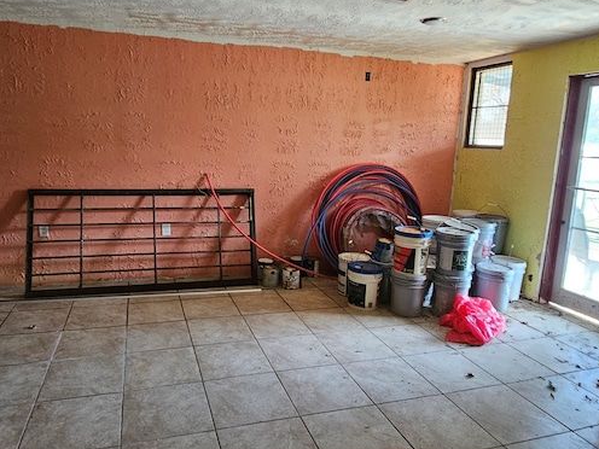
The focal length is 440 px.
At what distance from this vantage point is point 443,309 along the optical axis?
3.90 m

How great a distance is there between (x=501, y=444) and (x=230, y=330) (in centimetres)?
191

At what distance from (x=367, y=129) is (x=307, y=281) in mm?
1780

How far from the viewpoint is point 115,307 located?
3681mm

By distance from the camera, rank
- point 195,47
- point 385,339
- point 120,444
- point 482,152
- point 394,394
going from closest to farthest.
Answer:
point 120,444 < point 394,394 < point 385,339 < point 195,47 < point 482,152

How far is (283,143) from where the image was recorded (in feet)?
14.9

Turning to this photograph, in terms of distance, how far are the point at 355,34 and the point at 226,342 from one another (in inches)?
111

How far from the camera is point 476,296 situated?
13.7ft

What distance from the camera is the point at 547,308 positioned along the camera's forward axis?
4.26 metres

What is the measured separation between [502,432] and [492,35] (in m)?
3.13

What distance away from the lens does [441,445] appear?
2272mm

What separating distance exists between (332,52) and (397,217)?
1.90 m

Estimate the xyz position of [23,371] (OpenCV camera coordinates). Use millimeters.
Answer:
(-1705, 905, 2635)

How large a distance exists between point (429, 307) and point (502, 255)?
3.60 ft

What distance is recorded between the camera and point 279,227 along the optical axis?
4.70m

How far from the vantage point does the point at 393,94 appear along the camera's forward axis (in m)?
4.86

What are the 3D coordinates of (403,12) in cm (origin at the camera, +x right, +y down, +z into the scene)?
(76, -155, 322)

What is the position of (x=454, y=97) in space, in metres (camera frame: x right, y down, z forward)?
(1.77, -1.46, 5.12)

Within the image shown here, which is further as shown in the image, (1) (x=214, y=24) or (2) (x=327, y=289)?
(2) (x=327, y=289)

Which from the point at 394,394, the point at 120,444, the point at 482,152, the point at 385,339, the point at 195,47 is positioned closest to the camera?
the point at 120,444

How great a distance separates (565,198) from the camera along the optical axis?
4.16m

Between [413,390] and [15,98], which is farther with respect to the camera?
[15,98]
